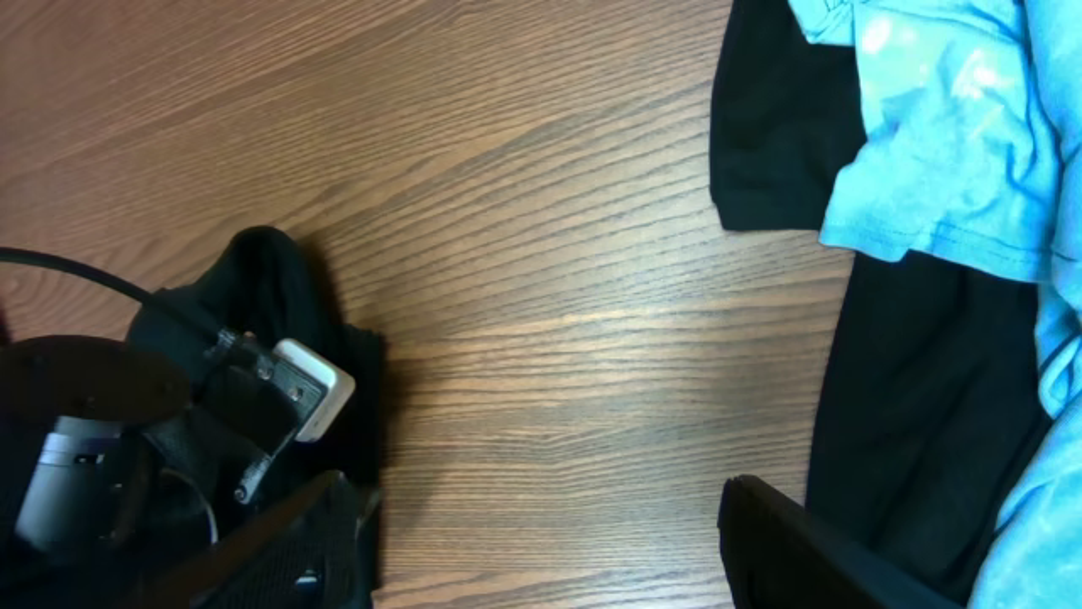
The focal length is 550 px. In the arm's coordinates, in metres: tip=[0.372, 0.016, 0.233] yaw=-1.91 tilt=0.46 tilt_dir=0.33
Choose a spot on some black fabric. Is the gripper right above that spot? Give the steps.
Black fabric: at (261, 295)
Going straight down, the gripper lands at: (657, 333)
Offset right in the picture ≈ -0.272 m
Offset up in the picture ≈ 0.017 m
Picture right, in the arm's axes = (cos(yaw), sin(yaw)) = (cos(-1.91), sin(-1.91)) = (-0.333, -0.943)
Picture up, in the arm's axes = (-sin(yaw), cos(yaw)) = (0.943, -0.333)
Move = offset right × picture right + offset up × picture up = -0.272 × (-0.333, -0.943) + 0.017 × (0.943, -0.333) = (0.107, 0.251) m
Target = tip + move = (0.372, 0.016) + (0.107, 0.251) = (0.479, 0.267) m
Distance to move = √(0.107² + 0.251²) = 0.273 m
Lined up (within 0.02 m)? 0.273 ≥ 0.02, so no
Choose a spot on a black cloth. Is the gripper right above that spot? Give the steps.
Black cloth: at (934, 422)
Going straight down, the gripper lands at: (657, 333)
Offset right in the picture ≈ 0.140 m
Offset up in the picture ≈ -0.039 m
Picture right, in the arm's axes = (cos(yaw), sin(yaw)) = (cos(-1.91), sin(-1.91)) = (-0.333, -0.943)
Picture up, in the arm's axes = (-sin(yaw), cos(yaw)) = (0.943, -0.333)
Move = offset right × picture right + offset up × picture up = 0.140 × (-0.333, -0.943) + (-0.039) × (0.943, -0.333) = (-0.083, -0.119) m
Target = tip + move = (0.372, 0.016) + (-0.083, -0.119) = (0.289, -0.103) m
Distance to move = √((-0.083)² + (-0.119)²) = 0.145 m
Lined up (within 0.02 m)? 0.145 ≥ 0.02, so no
